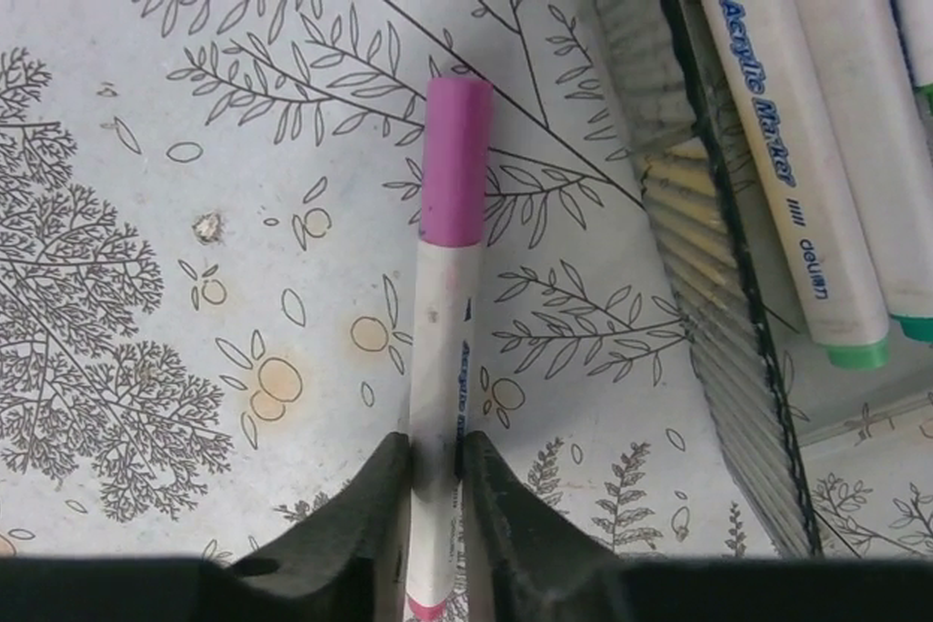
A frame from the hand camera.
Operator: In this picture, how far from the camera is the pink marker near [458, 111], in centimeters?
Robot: 11.7 centimeters
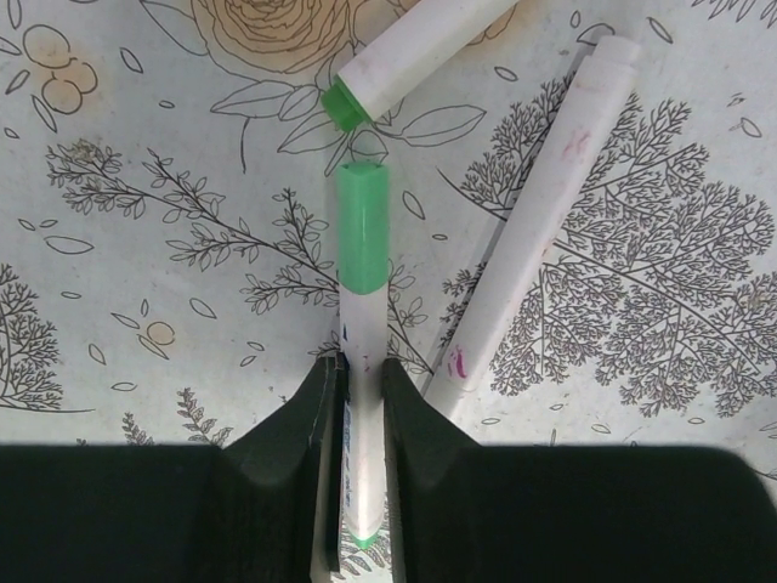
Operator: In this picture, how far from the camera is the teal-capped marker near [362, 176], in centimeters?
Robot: 12.0 centimeters
